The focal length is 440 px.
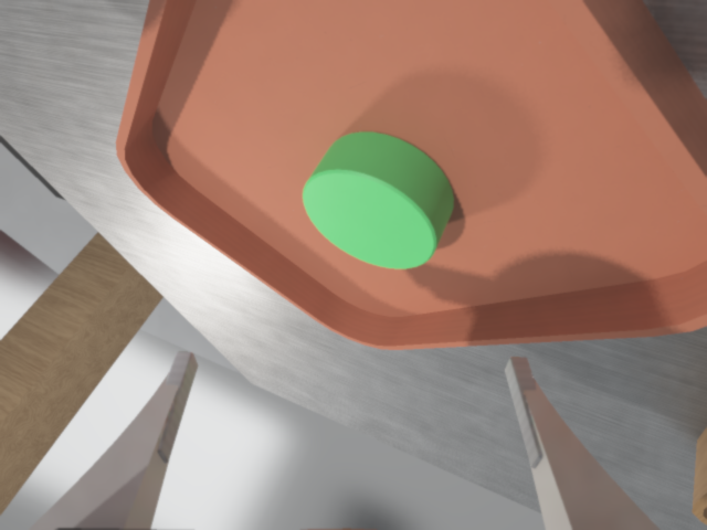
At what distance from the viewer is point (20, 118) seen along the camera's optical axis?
275 mm

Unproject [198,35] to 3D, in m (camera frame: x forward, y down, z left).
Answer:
(0.150, -0.077, 0.052)

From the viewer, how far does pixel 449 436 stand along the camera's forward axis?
460mm

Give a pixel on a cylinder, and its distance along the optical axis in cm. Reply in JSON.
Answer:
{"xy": [379, 200], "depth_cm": 14.7}

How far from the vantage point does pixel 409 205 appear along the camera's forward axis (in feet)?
0.47

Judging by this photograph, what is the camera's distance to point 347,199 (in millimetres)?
154

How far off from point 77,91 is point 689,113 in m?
0.25

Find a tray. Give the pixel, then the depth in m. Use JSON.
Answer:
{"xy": [487, 118], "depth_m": 0.128}

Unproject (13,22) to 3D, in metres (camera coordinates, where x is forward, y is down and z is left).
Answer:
(0.195, -0.107, 0.149)

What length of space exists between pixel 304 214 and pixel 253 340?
303 millimetres

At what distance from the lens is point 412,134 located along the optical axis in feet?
0.47

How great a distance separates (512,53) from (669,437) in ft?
0.80

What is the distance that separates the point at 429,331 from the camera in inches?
9.16

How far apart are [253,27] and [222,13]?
0.036ft

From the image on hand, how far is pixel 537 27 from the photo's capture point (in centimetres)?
10.2

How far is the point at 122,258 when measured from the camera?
4.848 feet

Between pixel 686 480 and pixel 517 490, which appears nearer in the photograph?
pixel 686 480

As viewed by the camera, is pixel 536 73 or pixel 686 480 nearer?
pixel 536 73

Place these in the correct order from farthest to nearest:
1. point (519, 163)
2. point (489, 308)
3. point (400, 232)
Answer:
point (489, 308) → point (400, 232) → point (519, 163)
